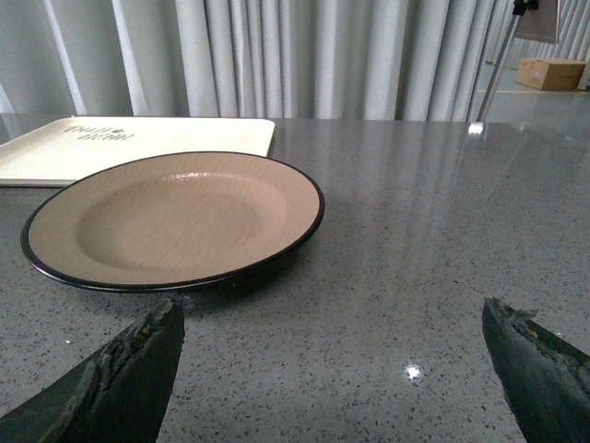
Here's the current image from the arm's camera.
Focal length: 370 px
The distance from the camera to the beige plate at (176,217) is 331 millimetres.
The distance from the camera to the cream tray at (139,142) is 569 millimetres.
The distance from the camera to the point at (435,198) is 416 millimetres.
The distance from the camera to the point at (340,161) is 517 millimetres.
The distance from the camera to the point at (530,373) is 81 millimetres.
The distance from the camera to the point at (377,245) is 332 millimetres.
